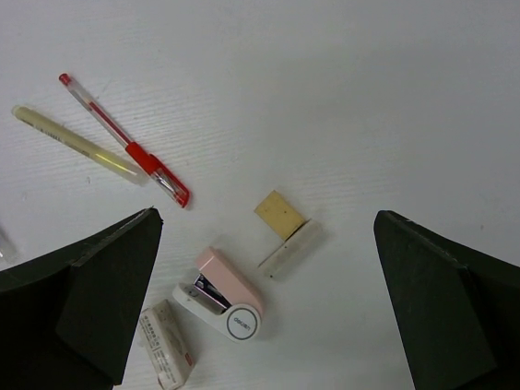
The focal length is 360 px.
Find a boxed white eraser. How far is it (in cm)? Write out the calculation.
Position in the image: (167, 348)
Edge pixels: (148, 353), (183, 339)
Size in the image = sqrt((183 - 148)^2 + (353 - 339)^2) = 38 px
Actual size: about 2.7 cm
Distance = focal length * actual size / size in the image = 360 * 2.7 / 38 = 25.6 cm
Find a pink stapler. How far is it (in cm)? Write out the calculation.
Position in the image: (222, 298)
Edge pixels: (197, 276), (260, 322)
Size in the image = sqrt((260 - 197)^2 + (322 - 276)^2) = 78 px
Actual size: about 5.4 cm
Distance = focal length * actual size / size in the image = 360 * 5.4 / 78 = 24.9 cm
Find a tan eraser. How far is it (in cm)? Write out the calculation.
Position in the image: (275, 210)
Edge pixels: (263, 199), (295, 231)
Size in the image = sqrt((295 - 263)^2 + (231 - 199)^2) = 45 px
Actual size: about 3.2 cm
Distance = focal length * actual size / size in the image = 360 * 3.2 / 45 = 25.6 cm
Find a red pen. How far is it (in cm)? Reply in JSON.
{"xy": [159, 172], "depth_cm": 27.6}
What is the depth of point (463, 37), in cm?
28.8
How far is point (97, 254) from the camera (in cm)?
9.7
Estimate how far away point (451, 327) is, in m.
0.087
